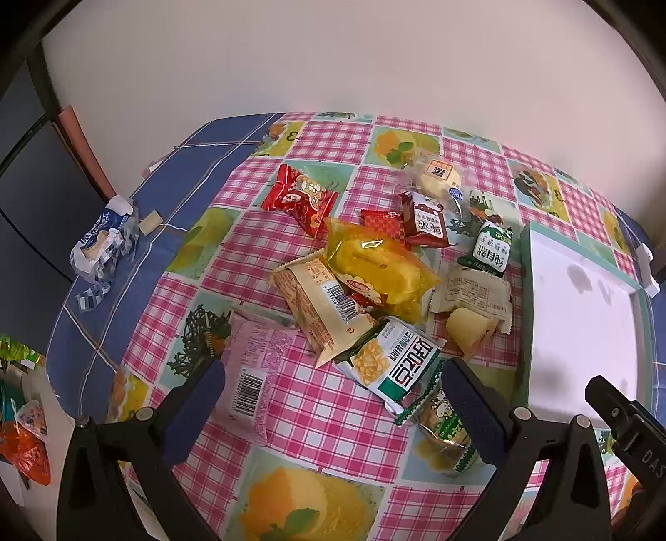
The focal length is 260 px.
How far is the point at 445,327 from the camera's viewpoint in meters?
0.219

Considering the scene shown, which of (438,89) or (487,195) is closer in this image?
(487,195)

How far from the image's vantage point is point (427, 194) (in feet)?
0.907

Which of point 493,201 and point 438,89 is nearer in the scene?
point 493,201

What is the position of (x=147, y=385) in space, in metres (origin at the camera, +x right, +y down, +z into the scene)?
(-0.194, 0.105, 0.203)

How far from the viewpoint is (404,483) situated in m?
0.155

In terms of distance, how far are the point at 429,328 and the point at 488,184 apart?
25.5cm

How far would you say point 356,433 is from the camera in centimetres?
18.2

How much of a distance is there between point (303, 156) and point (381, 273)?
273 millimetres

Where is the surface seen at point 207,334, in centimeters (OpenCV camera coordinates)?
(-12.4, 4.9, 23.3)

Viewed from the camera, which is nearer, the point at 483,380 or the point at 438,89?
the point at 483,380

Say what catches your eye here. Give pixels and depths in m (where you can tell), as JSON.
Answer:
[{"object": "beige bar", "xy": [321, 308], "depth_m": 0.198}, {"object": "green-white corn pack", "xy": [396, 362], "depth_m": 0.184}, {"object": "red packet", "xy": [300, 196], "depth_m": 0.252}, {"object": "pink packet", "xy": [254, 371], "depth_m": 0.181}, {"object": "crumpled blue-white wrapper", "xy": [100, 241]}, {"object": "yellow bag", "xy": [375, 262], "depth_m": 0.196}]

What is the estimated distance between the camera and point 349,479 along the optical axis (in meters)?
0.161

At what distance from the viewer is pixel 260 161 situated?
37.2 cm

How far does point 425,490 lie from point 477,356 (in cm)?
12.8

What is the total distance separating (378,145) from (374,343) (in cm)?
31.9

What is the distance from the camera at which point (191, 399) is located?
72 millimetres

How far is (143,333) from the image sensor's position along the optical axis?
0.235m
